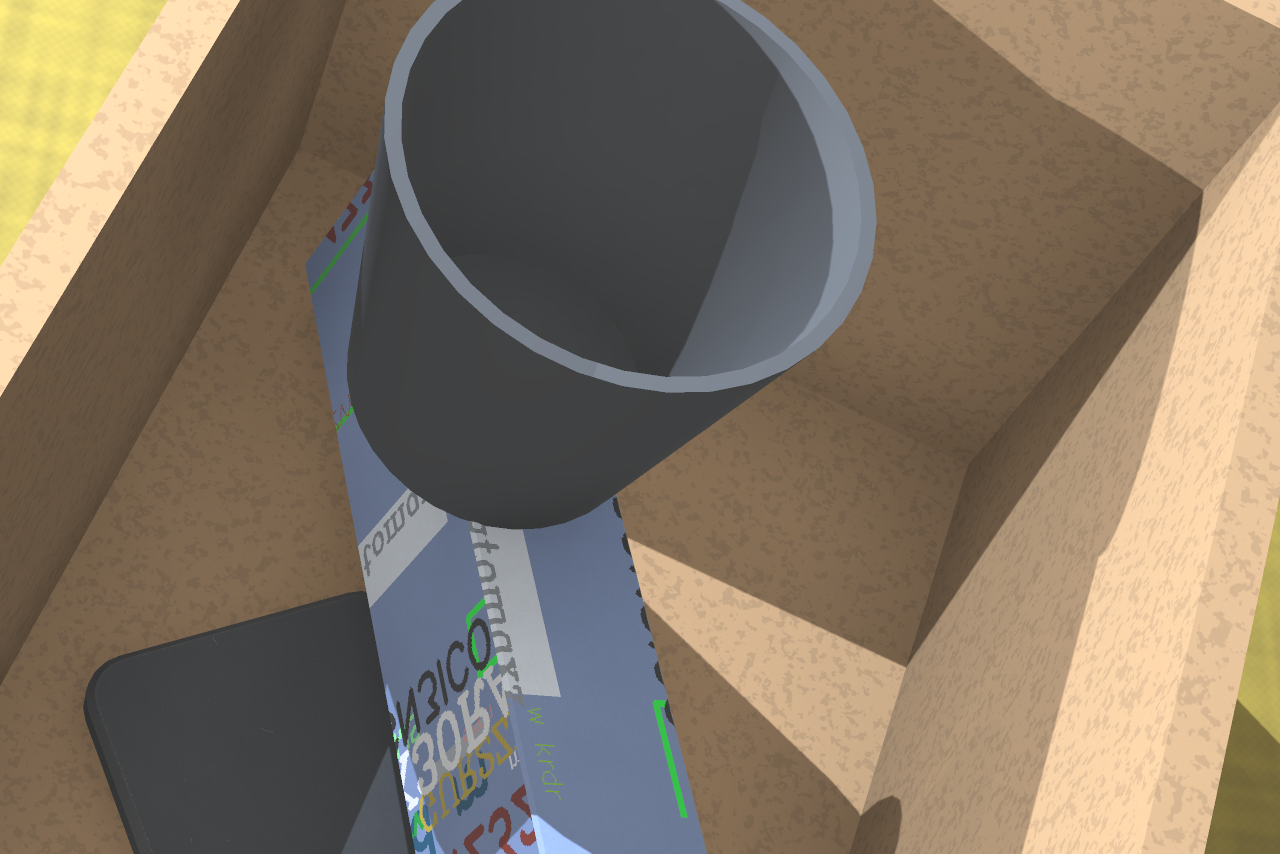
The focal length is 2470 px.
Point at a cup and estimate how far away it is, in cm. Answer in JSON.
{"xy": [595, 242], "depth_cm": 51.0}
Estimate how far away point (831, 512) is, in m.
0.590
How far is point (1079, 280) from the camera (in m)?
0.545
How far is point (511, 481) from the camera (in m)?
0.465
